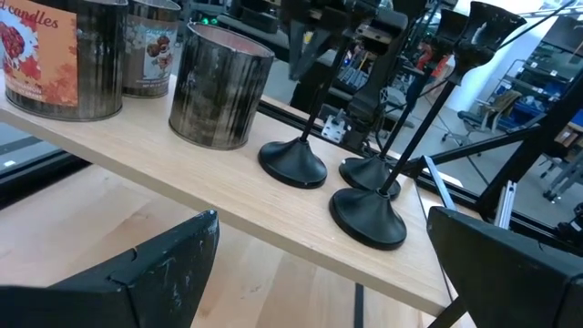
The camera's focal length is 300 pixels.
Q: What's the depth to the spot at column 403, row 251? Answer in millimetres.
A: approx. 228 mm
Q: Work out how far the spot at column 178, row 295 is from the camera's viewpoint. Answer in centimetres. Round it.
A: approx. 8 cm
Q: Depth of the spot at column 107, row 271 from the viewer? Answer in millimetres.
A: approx. 63 mm
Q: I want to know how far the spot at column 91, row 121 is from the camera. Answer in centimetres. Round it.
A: approx. 23 cm
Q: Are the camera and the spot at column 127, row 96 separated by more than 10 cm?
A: yes
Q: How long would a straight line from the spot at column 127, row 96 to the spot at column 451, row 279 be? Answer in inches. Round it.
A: approx. 12 in
